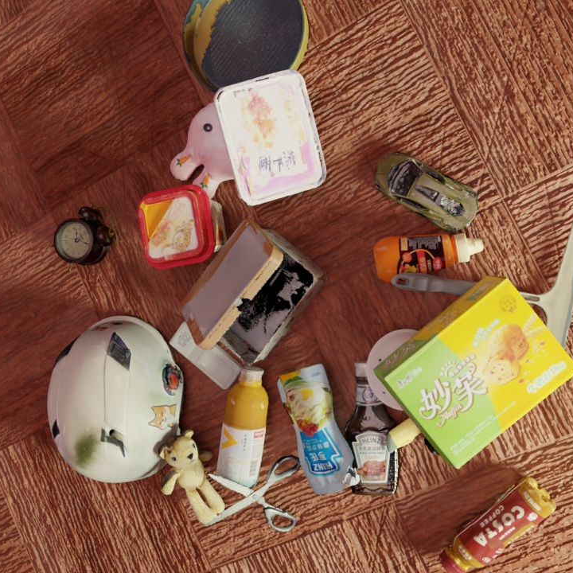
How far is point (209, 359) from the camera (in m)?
1.164
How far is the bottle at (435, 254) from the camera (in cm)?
103.3
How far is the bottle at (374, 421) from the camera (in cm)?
108.1
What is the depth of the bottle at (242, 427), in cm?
113.6
